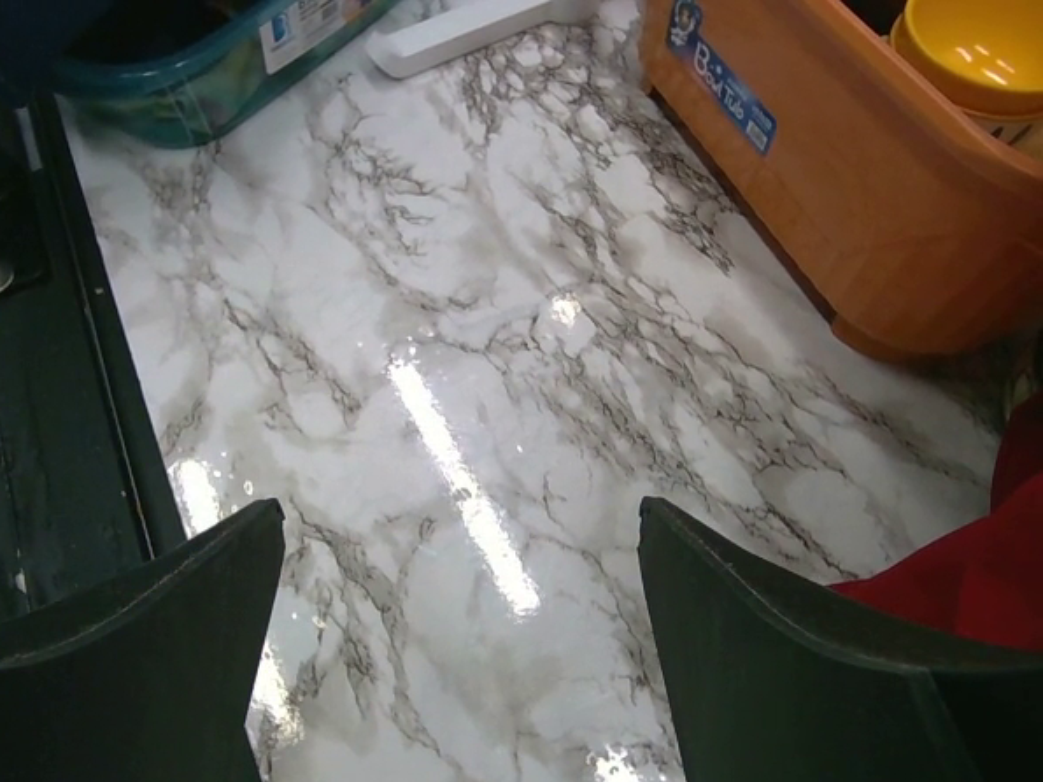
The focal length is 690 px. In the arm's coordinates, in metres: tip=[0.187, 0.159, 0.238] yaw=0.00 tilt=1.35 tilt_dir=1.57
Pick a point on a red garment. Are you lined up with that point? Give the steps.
Red garment: pixel (975, 582)
Spot straight below the gripper: (474, 669)
Offset right in the picture ≈ 0.117 m
Offset up in the picture ≈ -0.013 m, ignoring height (the point only appears above the landing spot because of the viewpoint)
Picture right, in the arm's axes = (cos(yaw), sin(yaw)) = (cos(0.00), sin(0.00)) = (1.000, 0.000)
Picture up, in the arm's axes = (-sin(yaw), cos(yaw)) = (0.000, 1.000)
Move = offset right * picture right + offset up * picture up = 0.117 * (1.000, 0.000) + (-0.013) * (0.000, 1.000) = (0.117, -0.013) m
New position = tip + move = (0.187, 0.159) + (0.117, -0.013) = (0.304, 0.146) m
Length of the move = sqrt(0.117^2 + (-0.013)^2) = 0.118 m
Lined up (within 0.02 m)? 0.118 >= 0.02, so no
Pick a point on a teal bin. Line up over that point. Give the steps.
Teal bin: pixel (179, 100)
Spot straight below the gripper: (474, 669)
Offset right in the picture ≈ -0.199 m
Offset up in the picture ≈ 0.358 m
Picture right, in the arm's axes = (cos(yaw), sin(yaw)) = (cos(0.00), sin(0.00)) = (1.000, 0.000)
Picture up, in the arm's axes = (-sin(yaw), cos(yaw)) = (0.000, 1.000)
Move = offset right * picture right + offset up * picture up = -0.199 * (1.000, 0.000) + 0.358 * (0.000, 1.000) = (-0.199, 0.358) m
New position = tip + move = (0.187, 0.159) + (-0.199, 0.358) = (-0.012, 0.517) m
Length of the move = sqrt((-0.199)^2 + 0.358^2) = 0.410 m
Lined up already (within 0.02 m)? 0.410 >= 0.02, so no
